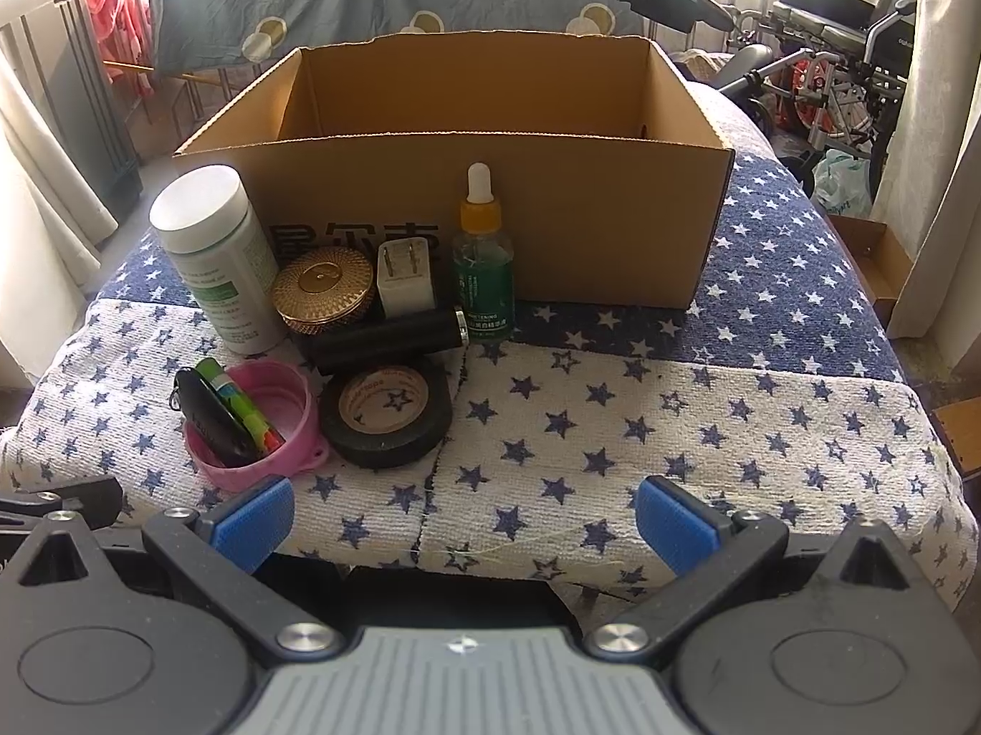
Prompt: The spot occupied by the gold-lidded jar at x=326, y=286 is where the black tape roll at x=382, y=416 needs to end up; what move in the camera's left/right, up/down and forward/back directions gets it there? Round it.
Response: Left: 3 cm; up: 7 cm; forward: 0 cm.

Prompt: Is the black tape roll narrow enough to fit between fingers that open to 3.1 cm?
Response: No.

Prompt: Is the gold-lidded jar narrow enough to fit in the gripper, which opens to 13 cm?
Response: Yes.

